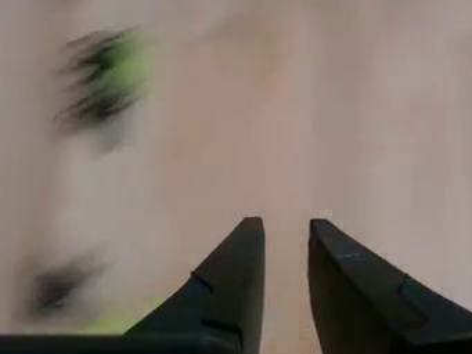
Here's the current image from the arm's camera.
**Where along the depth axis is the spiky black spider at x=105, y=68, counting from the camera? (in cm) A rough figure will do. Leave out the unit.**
19

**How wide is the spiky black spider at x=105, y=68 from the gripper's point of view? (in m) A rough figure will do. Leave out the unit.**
0.03

